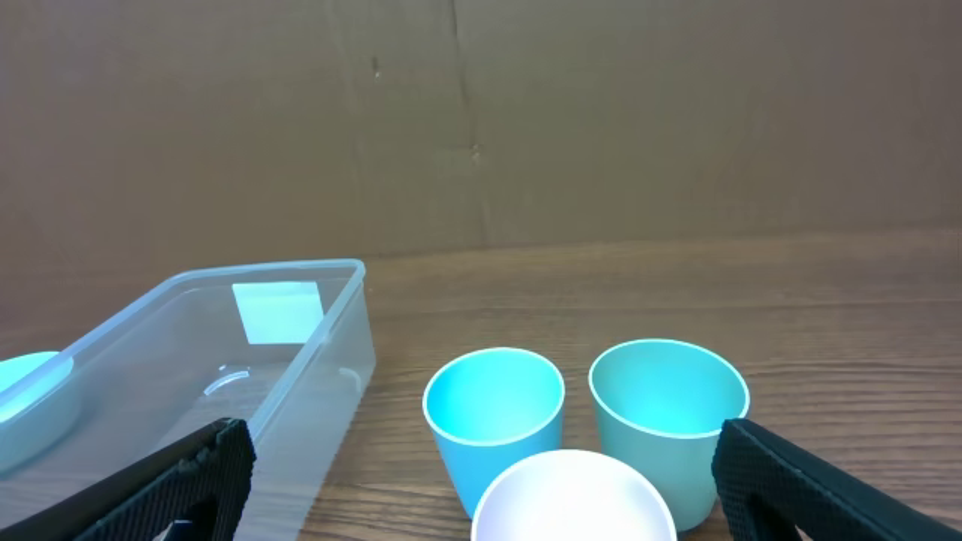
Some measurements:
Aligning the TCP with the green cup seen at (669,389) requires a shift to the right.
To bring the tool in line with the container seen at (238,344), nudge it left.
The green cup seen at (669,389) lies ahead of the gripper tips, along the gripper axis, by 16.6 cm.
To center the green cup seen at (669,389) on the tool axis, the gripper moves 11.5 cm to the right and 11.8 cm down.
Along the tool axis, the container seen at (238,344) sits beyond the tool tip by 31.2 cm.
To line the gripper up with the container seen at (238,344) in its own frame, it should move 22.6 cm to the left and 18.4 cm down.
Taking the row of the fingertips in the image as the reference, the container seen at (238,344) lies above it.
